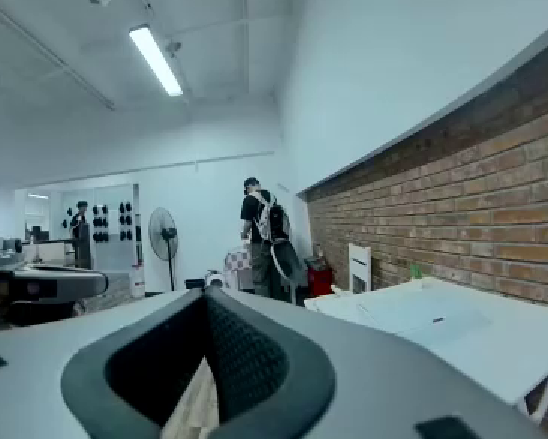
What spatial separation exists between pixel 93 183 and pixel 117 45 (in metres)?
2.498

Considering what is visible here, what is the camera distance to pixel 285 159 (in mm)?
3431

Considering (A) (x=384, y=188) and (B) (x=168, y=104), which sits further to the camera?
(B) (x=168, y=104)

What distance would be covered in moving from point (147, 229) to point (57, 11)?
10.499 feet

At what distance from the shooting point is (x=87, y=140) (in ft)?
9.636

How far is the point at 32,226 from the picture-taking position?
2983mm

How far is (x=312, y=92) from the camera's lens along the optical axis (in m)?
1.887

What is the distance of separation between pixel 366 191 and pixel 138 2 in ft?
8.784

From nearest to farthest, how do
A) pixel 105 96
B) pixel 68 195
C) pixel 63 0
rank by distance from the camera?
pixel 63 0 < pixel 105 96 < pixel 68 195

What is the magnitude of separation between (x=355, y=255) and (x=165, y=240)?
8.350ft

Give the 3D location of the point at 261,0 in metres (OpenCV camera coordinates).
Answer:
(0.021, -2.032, 1.571)

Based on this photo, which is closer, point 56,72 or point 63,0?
point 63,0

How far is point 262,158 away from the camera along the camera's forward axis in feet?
11.137

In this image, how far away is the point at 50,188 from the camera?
3.022 metres

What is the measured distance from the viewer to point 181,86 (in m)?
2.496

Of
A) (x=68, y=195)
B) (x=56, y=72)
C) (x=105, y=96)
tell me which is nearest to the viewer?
(x=56, y=72)

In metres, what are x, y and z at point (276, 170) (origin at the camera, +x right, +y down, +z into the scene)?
(0.050, -0.742, 3.423)

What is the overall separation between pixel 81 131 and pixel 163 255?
9.265 feet

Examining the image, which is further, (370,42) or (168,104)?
(168,104)

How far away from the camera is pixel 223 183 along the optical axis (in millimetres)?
3343

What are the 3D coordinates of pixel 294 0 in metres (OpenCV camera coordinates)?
(0.329, -1.960, 1.557)

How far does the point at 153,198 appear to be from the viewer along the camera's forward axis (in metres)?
3.213

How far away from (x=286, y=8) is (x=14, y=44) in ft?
10.726
